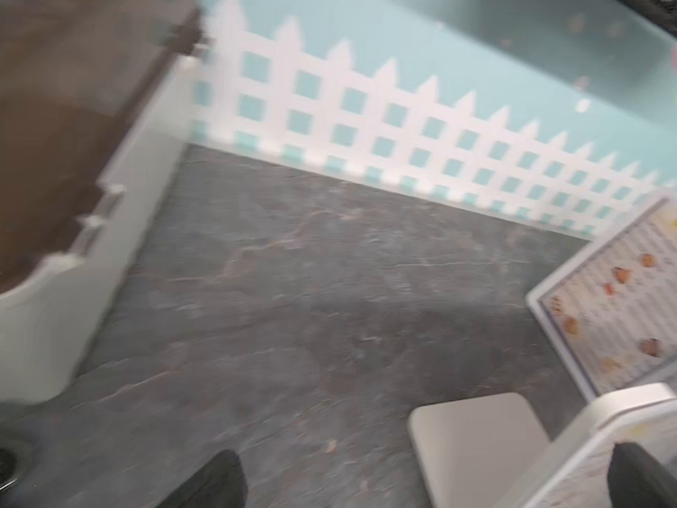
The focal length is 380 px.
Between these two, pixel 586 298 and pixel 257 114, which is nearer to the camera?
pixel 586 298

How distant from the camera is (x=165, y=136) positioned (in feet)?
1.273

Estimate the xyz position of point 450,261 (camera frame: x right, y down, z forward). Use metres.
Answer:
(0.159, 0.010, 0.505)

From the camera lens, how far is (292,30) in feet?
1.486

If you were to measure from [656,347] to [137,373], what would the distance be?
50.8 cm

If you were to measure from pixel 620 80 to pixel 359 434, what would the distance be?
22.70 inches

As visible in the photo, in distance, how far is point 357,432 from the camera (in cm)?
33.4

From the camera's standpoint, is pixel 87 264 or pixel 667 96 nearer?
pixel 87 264

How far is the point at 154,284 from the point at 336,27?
31.9cm

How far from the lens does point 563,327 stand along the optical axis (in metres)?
0.447

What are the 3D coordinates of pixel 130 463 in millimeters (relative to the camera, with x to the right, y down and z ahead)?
(-135, 133, 291)

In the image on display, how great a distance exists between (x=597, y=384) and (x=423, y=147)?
1.273 ft

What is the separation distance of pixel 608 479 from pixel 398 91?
492 mm

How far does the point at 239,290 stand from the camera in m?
0.395

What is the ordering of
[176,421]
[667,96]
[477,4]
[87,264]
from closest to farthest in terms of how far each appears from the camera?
[87,264], [176,421], [477,4], [667,96]

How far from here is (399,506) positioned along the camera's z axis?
0.997ft

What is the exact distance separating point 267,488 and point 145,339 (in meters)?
0.149

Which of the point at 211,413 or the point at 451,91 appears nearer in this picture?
the point at 211,413

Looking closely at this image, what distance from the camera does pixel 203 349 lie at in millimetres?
351

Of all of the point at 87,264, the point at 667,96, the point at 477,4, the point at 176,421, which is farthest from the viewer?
the point at 667,96

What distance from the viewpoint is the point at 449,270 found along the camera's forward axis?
0.494 metres

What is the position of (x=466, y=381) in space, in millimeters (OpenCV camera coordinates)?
(142, 131, 391)

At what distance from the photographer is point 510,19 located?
1.428 ft
